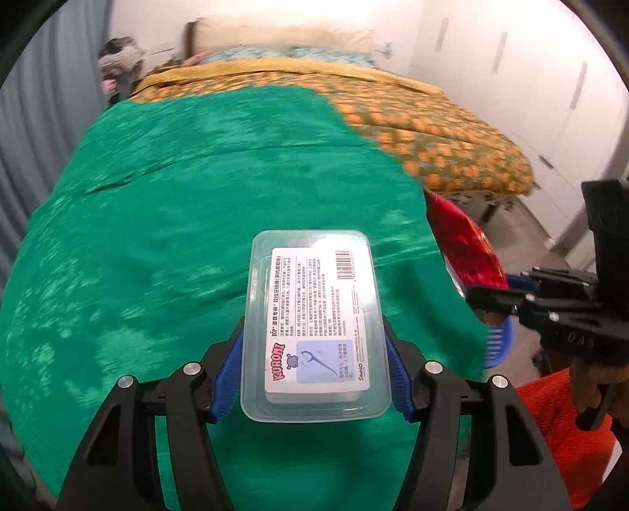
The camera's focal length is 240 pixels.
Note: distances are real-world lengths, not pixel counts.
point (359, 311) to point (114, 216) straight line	30.0 cm.
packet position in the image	(464, 244)
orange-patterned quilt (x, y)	(432, 130)
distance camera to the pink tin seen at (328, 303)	No pink tin visible.
